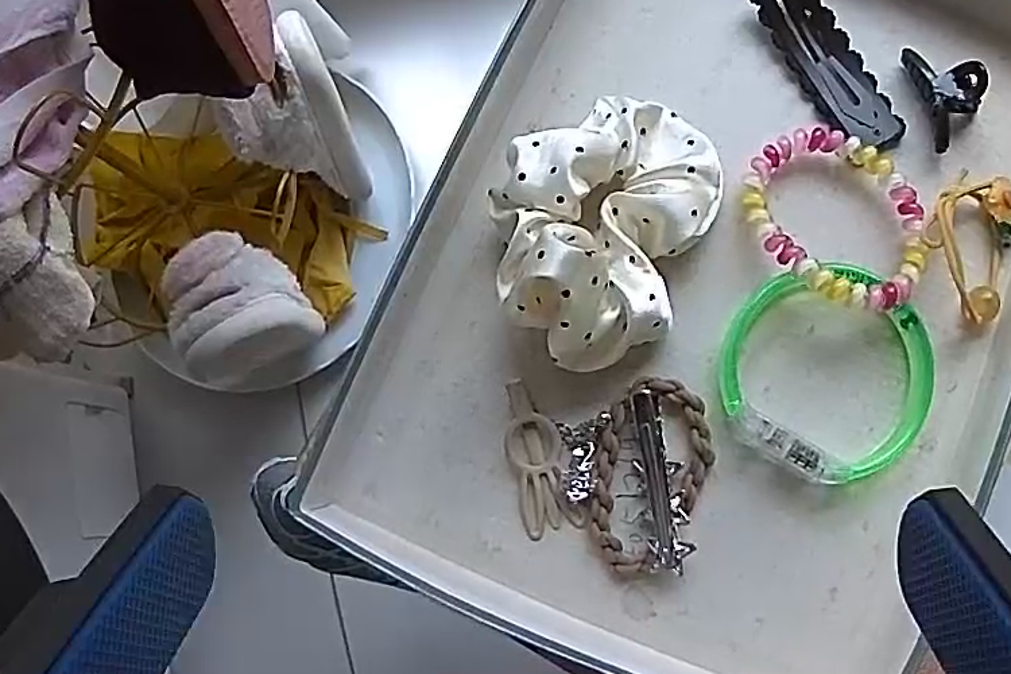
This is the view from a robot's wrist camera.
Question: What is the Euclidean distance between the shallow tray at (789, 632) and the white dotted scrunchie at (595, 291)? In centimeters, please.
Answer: 14.2

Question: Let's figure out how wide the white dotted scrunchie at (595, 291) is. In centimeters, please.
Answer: 6.3

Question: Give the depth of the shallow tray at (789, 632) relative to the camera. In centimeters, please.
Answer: 26.4

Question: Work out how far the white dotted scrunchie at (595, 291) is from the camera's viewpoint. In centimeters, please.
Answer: 25.2

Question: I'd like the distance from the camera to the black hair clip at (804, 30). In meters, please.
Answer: 0.309

